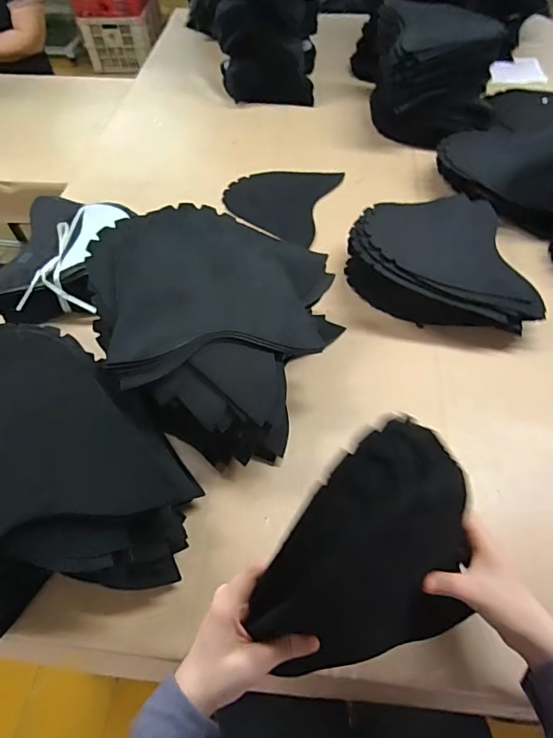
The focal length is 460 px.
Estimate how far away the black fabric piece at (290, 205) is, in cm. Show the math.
Edges: (223, 191), (332, 191)
True size ≈ 22.0 cm
Size in the image = 332 − 223 = 109 px
Distance from the camera = focal length × true size ÷ size in the image = 460 × 22.0 ÷ 109 = 92.8 cm
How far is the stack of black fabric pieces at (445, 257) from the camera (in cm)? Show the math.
Edges: (346, 281), (542, 298)
True size ≈ 32.0 cm
Size in the image = √((542 − 346)² + (298 − 281)²) = 197 px
Distance from the camera = focal length × true size ÷ size in the image = 460 × 32.0 ÷ 197 = 74.7 cm
